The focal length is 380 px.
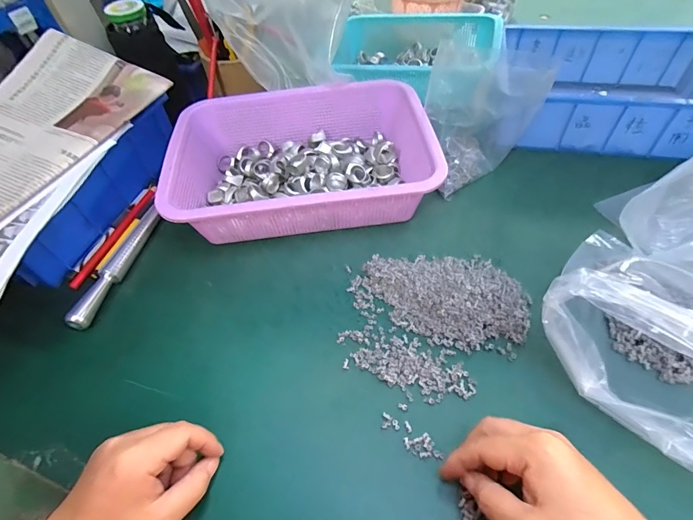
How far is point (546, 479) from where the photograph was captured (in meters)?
0.22

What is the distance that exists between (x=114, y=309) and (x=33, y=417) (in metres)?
0.12

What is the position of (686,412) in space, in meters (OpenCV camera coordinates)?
(0.271, 0.121, 0.302)

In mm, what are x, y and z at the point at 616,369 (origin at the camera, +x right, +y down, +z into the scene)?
(240, 98, 338)

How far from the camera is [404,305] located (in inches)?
15.05

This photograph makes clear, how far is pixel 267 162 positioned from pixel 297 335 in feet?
0.82

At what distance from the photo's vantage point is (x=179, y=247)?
18.30 inches

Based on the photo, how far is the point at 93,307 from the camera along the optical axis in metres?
0.40

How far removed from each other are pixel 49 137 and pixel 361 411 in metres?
0.46

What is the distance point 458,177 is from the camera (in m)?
0.49

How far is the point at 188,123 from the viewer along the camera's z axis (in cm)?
47.9

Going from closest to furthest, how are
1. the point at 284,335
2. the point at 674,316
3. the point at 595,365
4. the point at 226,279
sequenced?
the point at 674,316 < the point at 595,365 < the point at 284,335 < the point at 226,279

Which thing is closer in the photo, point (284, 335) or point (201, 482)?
point (201, 482)

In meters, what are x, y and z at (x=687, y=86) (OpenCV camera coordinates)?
(0.500, -0.255, 0.558)

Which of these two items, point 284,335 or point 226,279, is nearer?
point 284,335

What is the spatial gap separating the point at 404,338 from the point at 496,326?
8.8cm

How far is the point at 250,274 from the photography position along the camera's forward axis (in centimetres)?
42.8

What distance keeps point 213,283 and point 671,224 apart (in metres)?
0.49

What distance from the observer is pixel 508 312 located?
0.37 metres

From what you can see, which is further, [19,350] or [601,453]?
[19,350]

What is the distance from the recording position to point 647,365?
1.095ft

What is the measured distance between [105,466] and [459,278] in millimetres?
329

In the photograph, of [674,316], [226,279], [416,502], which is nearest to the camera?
[674,316]
